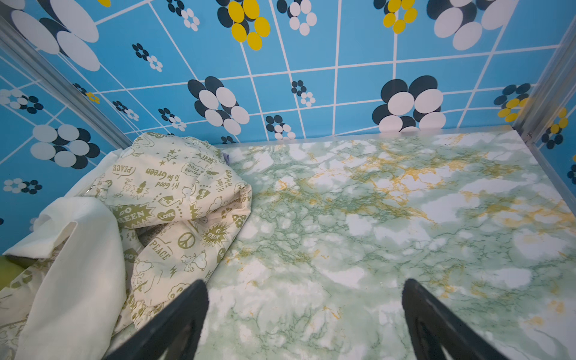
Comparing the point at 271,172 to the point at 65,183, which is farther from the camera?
the point at 65,183

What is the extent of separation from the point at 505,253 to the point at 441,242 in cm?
7.7

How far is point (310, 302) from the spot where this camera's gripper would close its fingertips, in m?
0.249

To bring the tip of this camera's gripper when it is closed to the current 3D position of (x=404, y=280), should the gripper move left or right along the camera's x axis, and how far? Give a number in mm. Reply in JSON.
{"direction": "right", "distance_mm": 148}

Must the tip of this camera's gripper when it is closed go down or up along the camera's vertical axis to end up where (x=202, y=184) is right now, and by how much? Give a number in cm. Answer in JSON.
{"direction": "up", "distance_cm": 3.1}

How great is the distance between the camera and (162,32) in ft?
1.490

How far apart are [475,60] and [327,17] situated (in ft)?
0.937

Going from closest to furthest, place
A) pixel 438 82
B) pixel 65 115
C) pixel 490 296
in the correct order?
pixel 490 296
pixel 438 82
pixel 65 115

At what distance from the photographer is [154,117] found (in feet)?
2.140

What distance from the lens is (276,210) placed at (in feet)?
1.392

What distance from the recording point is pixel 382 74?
0.428 m

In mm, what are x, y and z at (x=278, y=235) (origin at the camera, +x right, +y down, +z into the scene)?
(-47, 111, 388)

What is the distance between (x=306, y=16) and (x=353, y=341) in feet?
1.655

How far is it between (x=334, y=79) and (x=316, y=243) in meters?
0.334

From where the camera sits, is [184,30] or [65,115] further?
[65,115]

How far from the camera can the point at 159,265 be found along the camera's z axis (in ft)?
1.138

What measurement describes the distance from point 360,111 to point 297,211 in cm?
27.8

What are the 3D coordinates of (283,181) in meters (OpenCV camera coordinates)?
(-0.046, 0.015, 0.473)

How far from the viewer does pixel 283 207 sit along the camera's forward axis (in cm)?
42.6

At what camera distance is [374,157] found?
45.2cm

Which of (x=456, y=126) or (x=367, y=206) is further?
(x=456, y=126)

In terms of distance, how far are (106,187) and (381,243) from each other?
1.701 ft

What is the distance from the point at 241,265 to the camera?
368mm

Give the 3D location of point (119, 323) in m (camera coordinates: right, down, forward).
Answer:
(-0.309, 0.234, 0.337)

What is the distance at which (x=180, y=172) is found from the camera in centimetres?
41.5

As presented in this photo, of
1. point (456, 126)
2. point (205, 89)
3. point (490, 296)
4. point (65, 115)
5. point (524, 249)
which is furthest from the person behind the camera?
point (65, 115)

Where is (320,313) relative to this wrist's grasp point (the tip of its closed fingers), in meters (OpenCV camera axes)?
(0.026, 0.140, 0.199)
